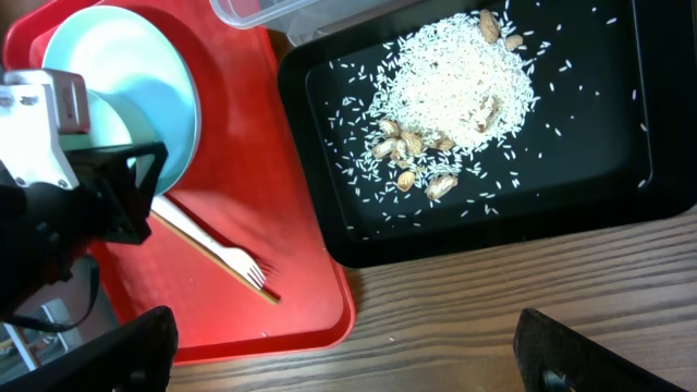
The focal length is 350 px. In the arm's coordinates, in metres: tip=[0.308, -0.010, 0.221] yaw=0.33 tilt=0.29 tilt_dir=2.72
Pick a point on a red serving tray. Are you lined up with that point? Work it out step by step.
Red serving tray: pixel (241, 190)
Where the gripper would land: (402, 176)
Offset right in the image ≈ -0.160 m
Offset up in the image ≈ -0.022 m
Image right, in the arm's axes = (cos(yaw), sin(yaw)) = (cos(0.33), sin(0.33)) = (0.946, 0.324)
Image up, in the arm's axes = (-sin(yaw), cos(yaw)) = (-0.324, 0.946)
Move = offset right · image right + offset up · image up = -0.160 · (0.946, 0.324) + (-0.022) · (-0.324, 0.946) = (-0.144, -0.073) m
Goal = tip + move = (0.308, -0.010) + (-0.144, -0.073) = (0.164, -0.083) m
Length of the move = √((-0.144)² + (-0.073)²) = 0.161 m
Lined up (within 0.02 m)? 0.161 ≥ 0.02, so no
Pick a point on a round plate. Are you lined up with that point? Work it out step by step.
Round plate: pixel (107, 45)
Where the gripper would land: (402, 176)
Offset right in the image ≈ -0.291 m
Offset up in the image ≈ 0.119 m
Image right, in the arm's axes = (cos(yaw), sin(yaw)) = (cos(0.33), sin(0.33)) = (0.946, 0.324)
Image up, in the arm's axes = (-sin(yaw), cos(yaw)) = (-0.324, 0.946)
Move = offset right · image right + offset up · image up = -0.291 · (0.946, 0.324) + 0.119 · (-0.324, 0.946) = (-0.314, 0.018) m
Goal = tip + move = (0.308, -0.010) + (-0.314, 0.018) = (-0.006, 0.008) m
Length of the move = √((-0.314)² + 0.018²) = 0.315 m
Lined up (within 0.02 m)? 0.315 ≥ 0.02, so no
